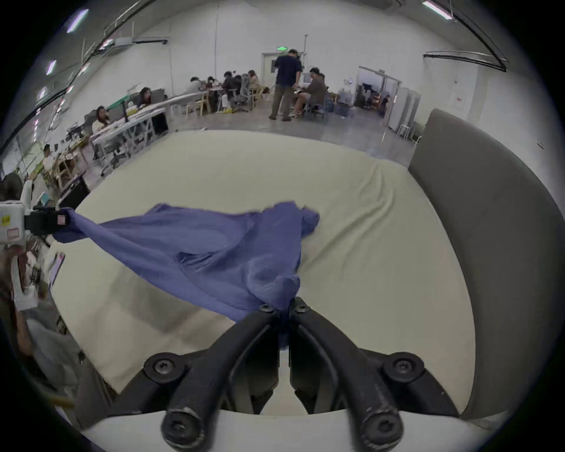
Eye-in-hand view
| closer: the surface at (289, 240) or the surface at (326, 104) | The surface at (289, 240). |
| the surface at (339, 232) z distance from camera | 0.49 m. |
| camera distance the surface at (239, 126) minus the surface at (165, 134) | 0.76 m. |
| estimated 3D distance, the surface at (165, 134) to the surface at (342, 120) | 4.63 m. |
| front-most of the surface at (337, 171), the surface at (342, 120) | The surface at (337, 171). |
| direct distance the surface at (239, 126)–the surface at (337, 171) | 3.07 m. |
